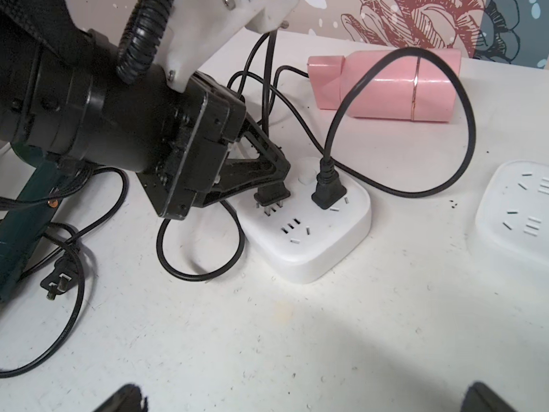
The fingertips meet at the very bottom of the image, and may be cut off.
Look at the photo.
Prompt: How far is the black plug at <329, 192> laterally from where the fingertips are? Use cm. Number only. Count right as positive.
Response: 1.9

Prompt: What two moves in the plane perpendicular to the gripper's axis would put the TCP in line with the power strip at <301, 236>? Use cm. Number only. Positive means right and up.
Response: [-0.4, -3.8]

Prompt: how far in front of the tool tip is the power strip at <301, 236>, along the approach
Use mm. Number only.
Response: 157

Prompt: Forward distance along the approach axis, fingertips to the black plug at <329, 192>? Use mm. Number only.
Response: 179

